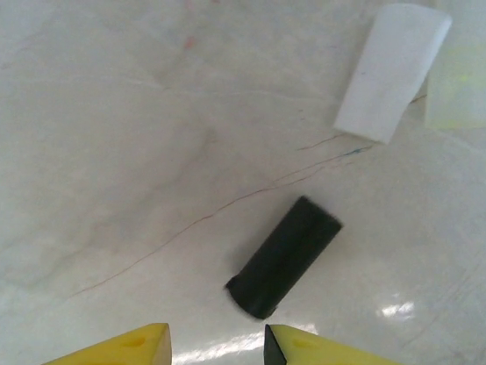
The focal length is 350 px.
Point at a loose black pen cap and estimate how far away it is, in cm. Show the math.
Position in the image: (286, 256)
Edge pixels: (241, 308), (324, 209)
Span in the image = sqrt((324 - 241)**2 + (308 - 209)**2) = 129 px
True span ~ 3.8 cm
Distance from the camera = focal length * true span / span in the image = 350 * 3.8 / 129 = 10.3 cm
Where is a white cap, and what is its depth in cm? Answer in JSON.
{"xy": [392, 71], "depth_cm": 8.2}
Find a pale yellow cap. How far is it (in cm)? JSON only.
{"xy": [462, 83], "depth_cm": 9.3}
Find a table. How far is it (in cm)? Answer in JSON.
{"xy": [68, 132], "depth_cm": 11.0}
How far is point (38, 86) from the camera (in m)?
0.107
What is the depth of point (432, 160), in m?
0.099
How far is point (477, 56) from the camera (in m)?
0.091
